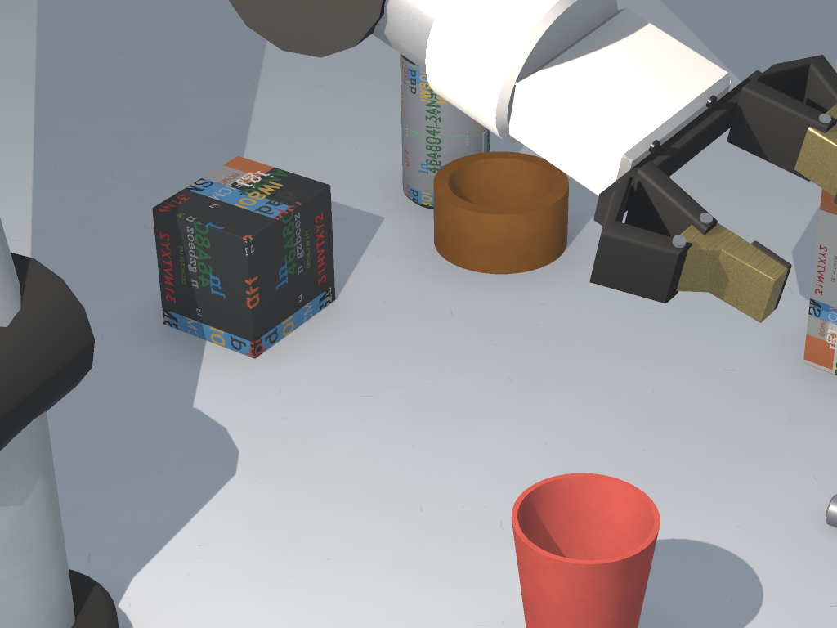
Between point <486, 73> and the box seen at <245, 255>, the object deeper in the scene is the box seen at <245, 255>.
Looking through the camera, point <29, 379> is about 2.9 feet away.
Looking through the camera, point <550, 241> is about 4.5 feet away.
Seen from the camera, point <206, 221> lies at a depth of 4.1 feet.
The camera is separated from point <294, 279> by 4.2 feet.
In camera coordinates, point <337, 192> has a depth of 4.8 feet.
Looking through the camera, point <18, 289> is about 2.9 feet away.
The straight-line distance between point <337, 192> and the box seen at <245, 255> is 0.8 feet.
